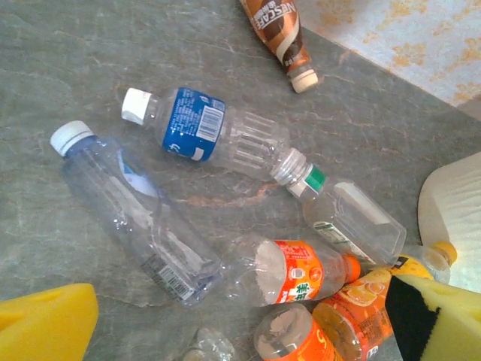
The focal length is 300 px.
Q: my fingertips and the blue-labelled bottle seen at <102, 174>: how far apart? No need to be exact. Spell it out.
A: Eighteen centimetres.
